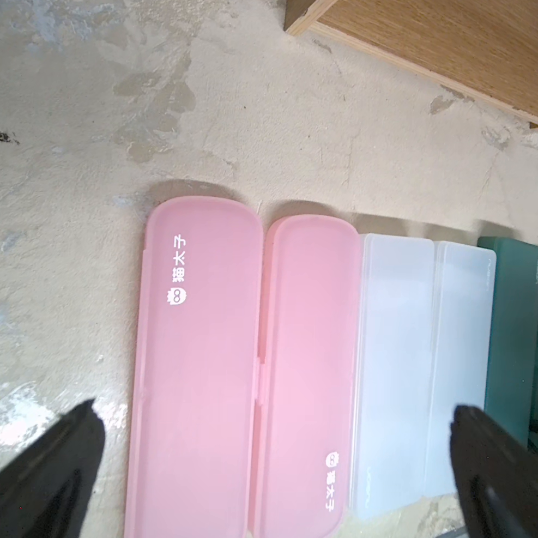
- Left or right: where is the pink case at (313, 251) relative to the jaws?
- Confirmed: right.
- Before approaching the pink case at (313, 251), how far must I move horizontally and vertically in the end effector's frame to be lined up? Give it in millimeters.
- Go 22 mm right and 51 mm down.
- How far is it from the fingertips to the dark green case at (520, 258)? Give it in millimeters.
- 358 mm, roughly.
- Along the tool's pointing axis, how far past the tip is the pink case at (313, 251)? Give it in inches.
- Roughly 6.4 in ahead of the tips.
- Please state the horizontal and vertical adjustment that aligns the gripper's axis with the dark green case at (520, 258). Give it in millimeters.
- Go 236 mm right and 110 mm down.
